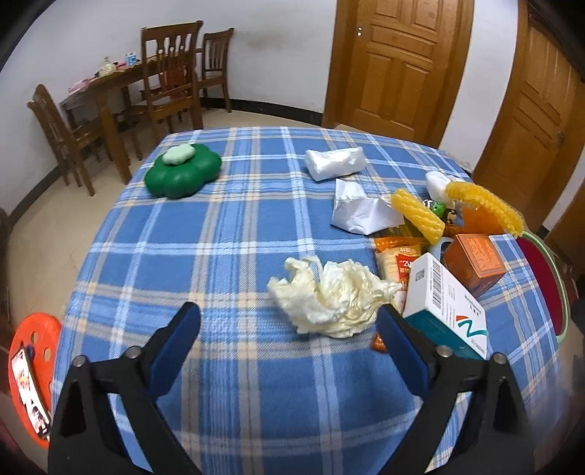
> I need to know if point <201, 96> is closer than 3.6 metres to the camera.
yes
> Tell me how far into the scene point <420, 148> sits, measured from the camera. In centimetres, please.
Depth: 35.9 centimetres.
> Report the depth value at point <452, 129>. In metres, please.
1.192 metres.
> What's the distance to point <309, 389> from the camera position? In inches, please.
4.6 inches, roughly.
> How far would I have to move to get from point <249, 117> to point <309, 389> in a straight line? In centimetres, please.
My estimate is 216.4 centimetres.
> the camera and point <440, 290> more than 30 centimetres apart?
no
